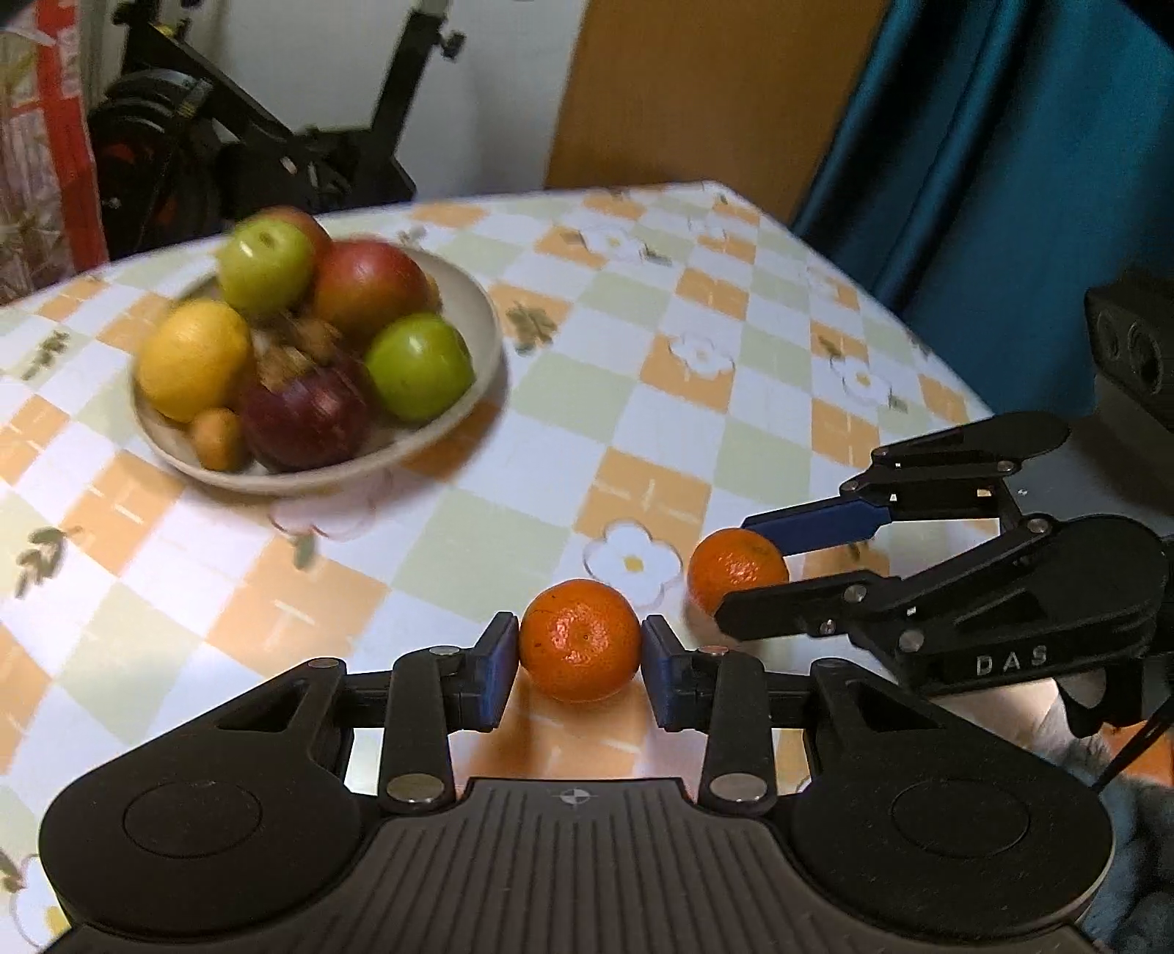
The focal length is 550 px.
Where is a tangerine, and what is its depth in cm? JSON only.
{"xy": [580, 641], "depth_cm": 14.7}
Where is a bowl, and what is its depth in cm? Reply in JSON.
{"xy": [478, 309], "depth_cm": 28.0}
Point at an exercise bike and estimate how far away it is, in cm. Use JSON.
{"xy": [243, 169], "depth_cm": 75.6}
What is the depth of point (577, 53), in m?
0.440
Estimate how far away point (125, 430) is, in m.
0.206
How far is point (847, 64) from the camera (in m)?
0.413
